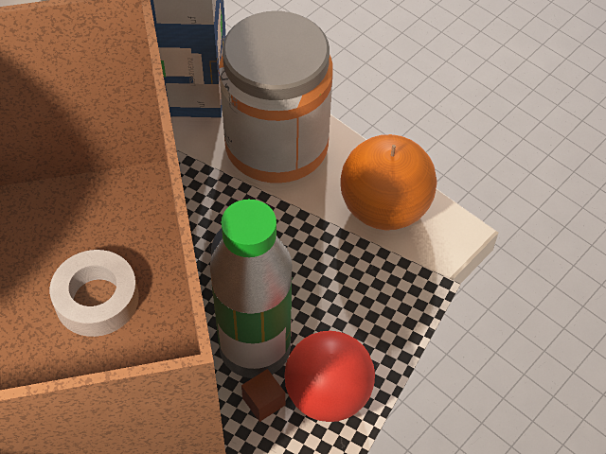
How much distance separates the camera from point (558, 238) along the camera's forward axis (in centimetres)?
178.9

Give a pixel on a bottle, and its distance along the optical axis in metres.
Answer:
(252,290), 0.560 metres

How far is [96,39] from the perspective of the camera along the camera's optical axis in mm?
629

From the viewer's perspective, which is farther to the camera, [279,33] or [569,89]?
[569,89]

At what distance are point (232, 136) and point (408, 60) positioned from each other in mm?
1368

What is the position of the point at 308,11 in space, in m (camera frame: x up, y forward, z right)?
(0.457, 2.098, 0.011)

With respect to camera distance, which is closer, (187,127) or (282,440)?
(282,440)

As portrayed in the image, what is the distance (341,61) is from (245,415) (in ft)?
4.798

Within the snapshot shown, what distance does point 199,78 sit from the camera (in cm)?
73.8

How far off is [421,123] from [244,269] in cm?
142.6

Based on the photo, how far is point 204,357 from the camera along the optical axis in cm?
47.1

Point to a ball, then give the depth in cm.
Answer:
(329, 375), 59.4 cm

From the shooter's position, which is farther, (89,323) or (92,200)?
(92,200)

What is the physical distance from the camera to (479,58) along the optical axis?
2.032 meters

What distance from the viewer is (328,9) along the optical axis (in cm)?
210.2

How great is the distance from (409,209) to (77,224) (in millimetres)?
238

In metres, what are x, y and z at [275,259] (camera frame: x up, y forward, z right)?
(-0.018, 0.557, -0.016)

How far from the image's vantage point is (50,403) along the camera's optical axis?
47.0 cm

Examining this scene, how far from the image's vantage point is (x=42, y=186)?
73.0 centimetres
